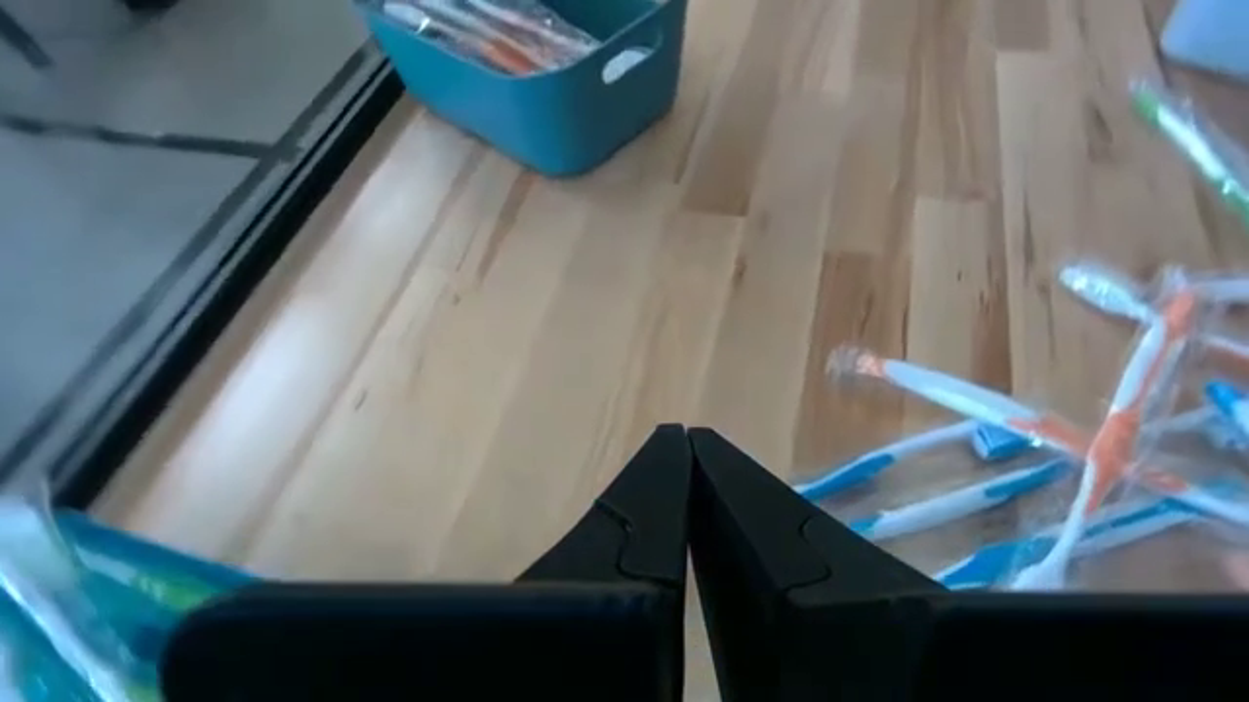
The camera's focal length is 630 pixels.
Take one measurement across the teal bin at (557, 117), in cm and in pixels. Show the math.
Actual span: about 18.6 cm
Edge pixels: (406, 87), (676, 87)
Apparent span = 676 - 406 = 270 px
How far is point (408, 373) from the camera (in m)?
0.323
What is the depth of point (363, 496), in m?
0.286
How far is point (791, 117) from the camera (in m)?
0.397
